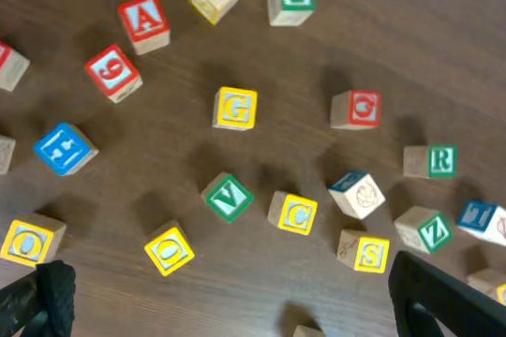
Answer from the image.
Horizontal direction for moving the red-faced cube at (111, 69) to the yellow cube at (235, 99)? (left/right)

right

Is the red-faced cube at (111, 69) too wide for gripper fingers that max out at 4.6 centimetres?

no

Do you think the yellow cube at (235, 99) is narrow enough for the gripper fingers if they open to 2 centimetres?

no

